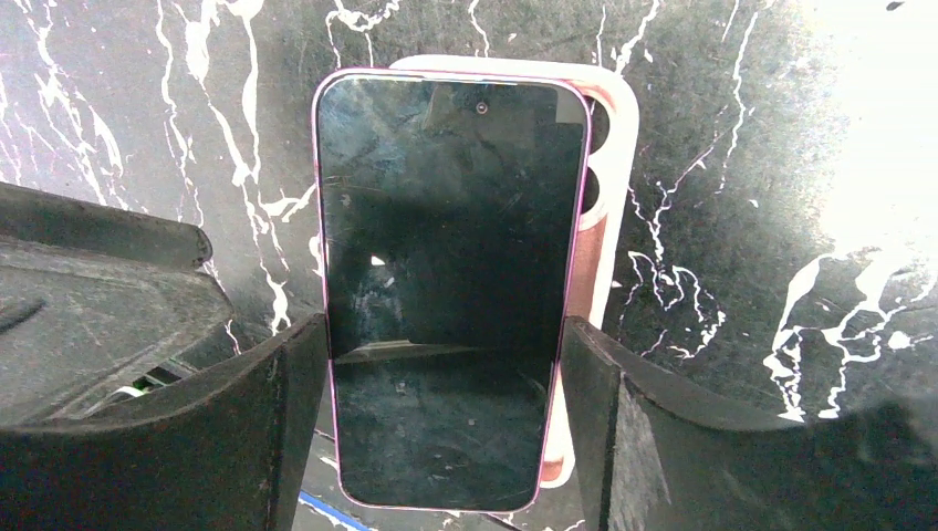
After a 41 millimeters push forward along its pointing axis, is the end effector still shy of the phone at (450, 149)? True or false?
False.
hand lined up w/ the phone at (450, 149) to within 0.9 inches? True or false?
False.
